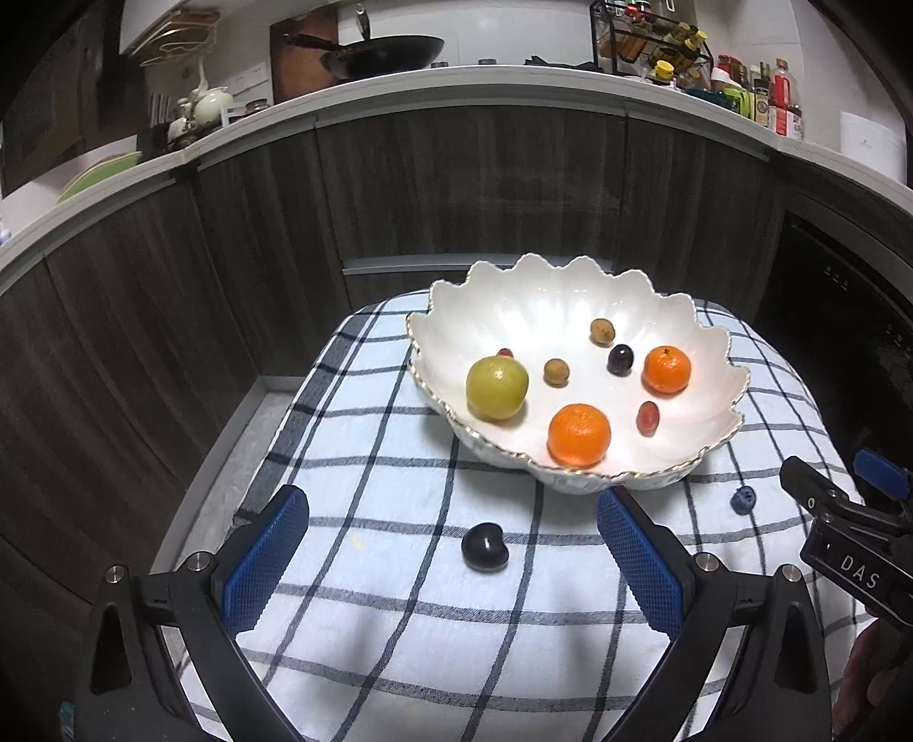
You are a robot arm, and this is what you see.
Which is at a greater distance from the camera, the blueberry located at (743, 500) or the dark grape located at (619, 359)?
The dark grape, by depth.

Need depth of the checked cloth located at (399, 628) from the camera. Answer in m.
0.16 m, roughly.

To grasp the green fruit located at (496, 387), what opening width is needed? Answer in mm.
My estimate is 44 mm.

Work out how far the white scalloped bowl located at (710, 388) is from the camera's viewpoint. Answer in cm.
Roughly 24 cm.

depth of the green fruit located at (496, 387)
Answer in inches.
Roughly 10 in.

